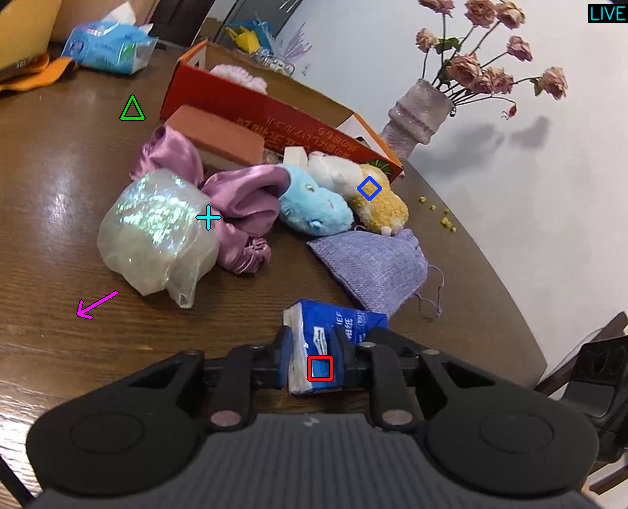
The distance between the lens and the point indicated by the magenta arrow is 11.0 cm.
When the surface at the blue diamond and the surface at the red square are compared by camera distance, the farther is the surface at the blue diamond.
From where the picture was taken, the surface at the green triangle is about 24.8 cm away.
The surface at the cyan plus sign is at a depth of 13.5 cm.
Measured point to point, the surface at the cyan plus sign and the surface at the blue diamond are 22.8 cm apart.
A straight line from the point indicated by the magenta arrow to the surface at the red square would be 12.5 cm long.
